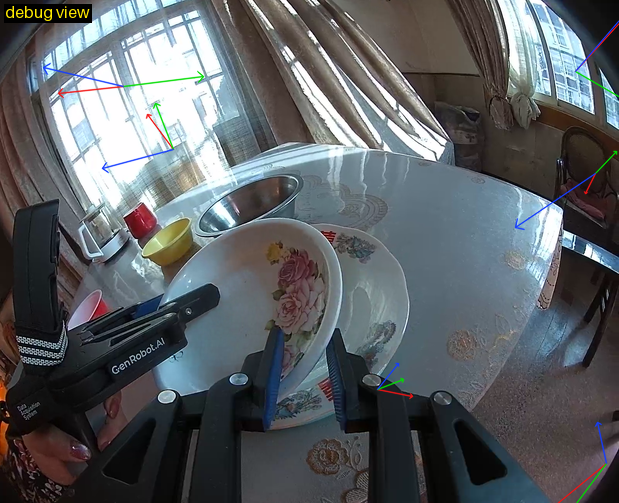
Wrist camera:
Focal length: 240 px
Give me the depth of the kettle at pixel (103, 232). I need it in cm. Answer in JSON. {"value_cm": 67.0}
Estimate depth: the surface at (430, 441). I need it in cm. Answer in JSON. {"value_cm": 5.2}
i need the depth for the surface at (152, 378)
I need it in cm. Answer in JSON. {"value_cm": 20.0}
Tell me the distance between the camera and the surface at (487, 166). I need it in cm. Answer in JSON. {"value_cm": 143.8}
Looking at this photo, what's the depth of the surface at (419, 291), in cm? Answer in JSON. {"value_cm": 19.4}
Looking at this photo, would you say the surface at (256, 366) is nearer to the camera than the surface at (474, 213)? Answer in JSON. {"value": true}
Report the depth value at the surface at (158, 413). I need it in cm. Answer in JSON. {"value_cm": 5.5}
